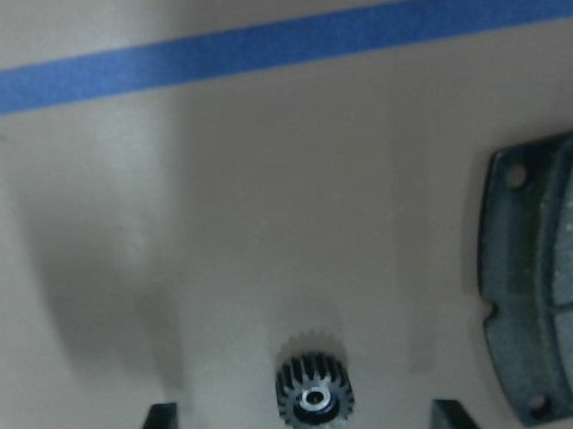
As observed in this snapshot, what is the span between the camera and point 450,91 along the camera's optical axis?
5.50 inches

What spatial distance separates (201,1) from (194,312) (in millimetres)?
80

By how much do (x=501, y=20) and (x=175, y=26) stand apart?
77 millimetres

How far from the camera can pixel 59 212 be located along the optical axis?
14.0 centimetres

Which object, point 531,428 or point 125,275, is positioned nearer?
point 125,275

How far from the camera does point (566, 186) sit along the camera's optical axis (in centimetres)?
14.2

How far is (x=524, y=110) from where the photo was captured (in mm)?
143

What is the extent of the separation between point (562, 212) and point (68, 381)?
14.2 cm

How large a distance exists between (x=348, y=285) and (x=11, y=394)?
0.102 m

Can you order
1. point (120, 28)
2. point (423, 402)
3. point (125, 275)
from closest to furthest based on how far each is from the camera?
point (120, 28) < point (125, 275) < point (423, 402)

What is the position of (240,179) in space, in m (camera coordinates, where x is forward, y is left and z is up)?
(0.142, 0.012, 0.009)

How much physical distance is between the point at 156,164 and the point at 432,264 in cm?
7.9

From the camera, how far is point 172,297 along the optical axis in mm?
151

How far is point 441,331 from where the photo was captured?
6.42 inches

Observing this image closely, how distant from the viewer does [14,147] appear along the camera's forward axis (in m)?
0.133

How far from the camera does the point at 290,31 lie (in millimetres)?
131

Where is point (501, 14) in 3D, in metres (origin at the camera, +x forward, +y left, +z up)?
(0.135, -0.051, 0.047)

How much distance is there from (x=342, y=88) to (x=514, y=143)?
4.7 cm

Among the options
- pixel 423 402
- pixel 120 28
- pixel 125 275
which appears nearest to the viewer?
pixel 120 28

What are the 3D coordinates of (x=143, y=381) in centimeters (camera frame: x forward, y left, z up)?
(15.9, 4.2, -4.9)

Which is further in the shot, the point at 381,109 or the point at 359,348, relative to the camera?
the point at 359,348

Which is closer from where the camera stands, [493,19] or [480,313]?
[493,19]

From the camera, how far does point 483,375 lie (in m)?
0.170
